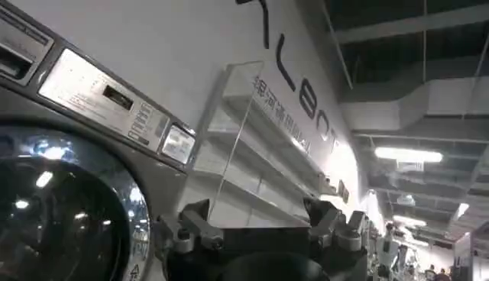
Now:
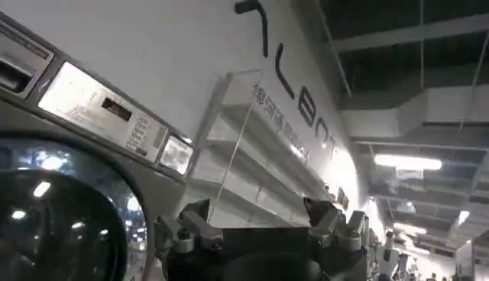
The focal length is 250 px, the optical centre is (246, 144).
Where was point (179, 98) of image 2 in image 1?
[180, 89]
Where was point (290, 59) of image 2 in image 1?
[291, 51]
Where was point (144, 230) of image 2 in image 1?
[147, 221]
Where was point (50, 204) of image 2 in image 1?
[53, 193]
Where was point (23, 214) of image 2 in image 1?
[26, 203]
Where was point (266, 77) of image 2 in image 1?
[267, 69]
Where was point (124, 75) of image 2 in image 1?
[124, 66]
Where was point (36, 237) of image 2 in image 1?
[39, 226]
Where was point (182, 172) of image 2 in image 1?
[184, 162]
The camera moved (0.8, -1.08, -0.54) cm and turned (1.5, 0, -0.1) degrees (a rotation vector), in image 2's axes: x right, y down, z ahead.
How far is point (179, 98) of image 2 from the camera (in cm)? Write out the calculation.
In image 1: (180, 89)
Lens distortion: small
With the camera's turn undone = (180, 89) rotated by (-1.5, 0, 0.1) degrees = (180, 96)
Shift in y = 96 - 98 = -2 px, too small to triangulate
Estimated depth: about 142.4 cm
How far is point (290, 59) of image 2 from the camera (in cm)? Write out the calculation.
In image 1: (291, 51)
Lens distortion: small
With the camera's turn undone = (291, 51) rotated by (-1.5, 0, 0.1) degrees = (291, 58)
Shift in x = 291 - 290 = 1 px, too small to triangulate
Estimated depth: about 226.8 cm
